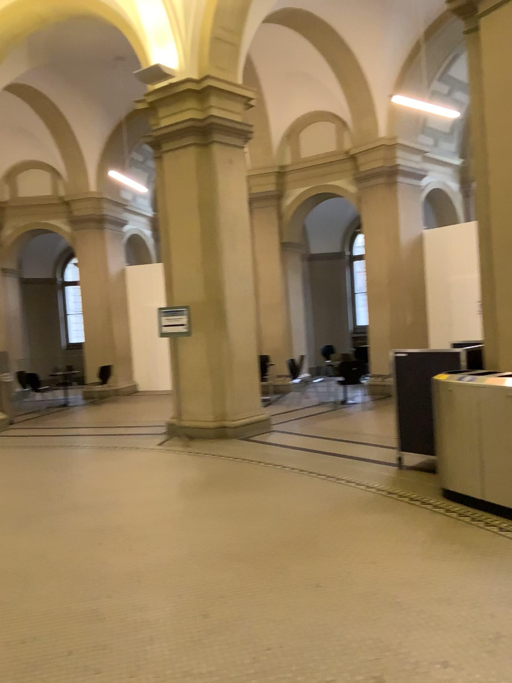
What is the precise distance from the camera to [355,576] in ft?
11.0

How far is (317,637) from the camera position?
9.02 feet

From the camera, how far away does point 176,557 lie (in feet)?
12.4

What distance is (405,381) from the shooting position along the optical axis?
498cm

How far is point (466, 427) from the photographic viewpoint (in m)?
4.26

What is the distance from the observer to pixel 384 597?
3.08 metres

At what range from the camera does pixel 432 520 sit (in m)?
4.14

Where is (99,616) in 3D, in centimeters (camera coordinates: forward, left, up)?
(309, 86, -150)

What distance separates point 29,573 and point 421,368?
336 centimetres

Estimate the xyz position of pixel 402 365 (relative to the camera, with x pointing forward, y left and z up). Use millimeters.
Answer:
(4957, -1269, -227)

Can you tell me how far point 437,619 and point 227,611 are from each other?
1.08 meters

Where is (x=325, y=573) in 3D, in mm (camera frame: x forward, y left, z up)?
(3400, -408, -1398)

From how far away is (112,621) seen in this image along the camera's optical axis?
119 inches

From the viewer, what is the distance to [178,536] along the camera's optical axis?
4.14 m
